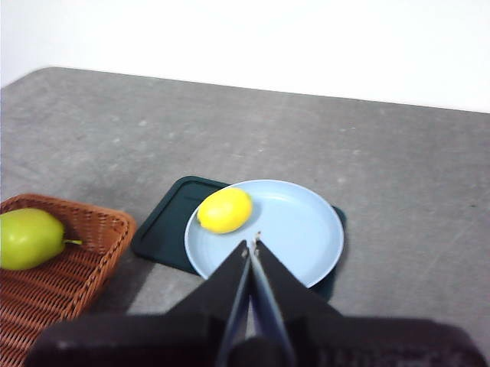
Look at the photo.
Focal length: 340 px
### Which one, the green apple or the lemon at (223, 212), is not the leftmost of the two?
A: the lemon
B: the green apple
A

### If the lemon and the green apple were accidentally swapped, on which side of the green apple would the lemon then be, right or left?
A: right
B: left
B

### Moving sideways, through which edge could the basket at (50, 293) leave the frame after the shorter trip: left or right?
A: left
B: right
A

